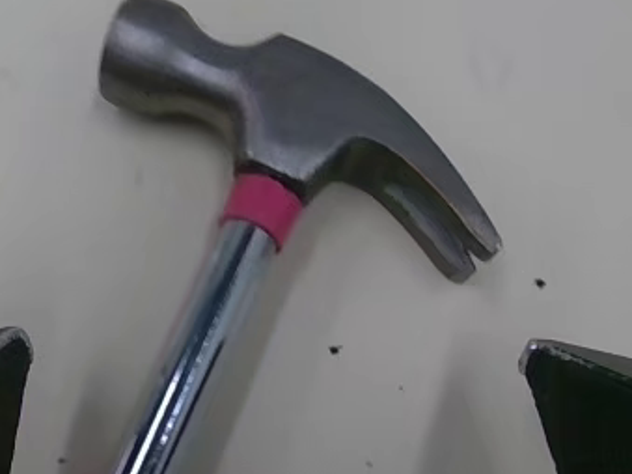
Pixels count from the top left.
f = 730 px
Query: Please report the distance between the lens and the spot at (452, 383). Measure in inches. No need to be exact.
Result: around 5 inches
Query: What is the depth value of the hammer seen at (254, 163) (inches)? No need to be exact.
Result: around 5 inches
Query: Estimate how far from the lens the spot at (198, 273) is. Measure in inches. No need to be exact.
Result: around 5 inches
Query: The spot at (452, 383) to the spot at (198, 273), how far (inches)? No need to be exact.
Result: around 2 inches
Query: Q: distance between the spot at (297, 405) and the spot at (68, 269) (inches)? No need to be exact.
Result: around 2 inches
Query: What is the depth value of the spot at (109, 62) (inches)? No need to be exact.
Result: around 5 inches
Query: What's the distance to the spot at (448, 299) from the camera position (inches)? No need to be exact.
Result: around 5 inches
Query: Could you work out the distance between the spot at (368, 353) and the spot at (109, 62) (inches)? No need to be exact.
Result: around 3 inches
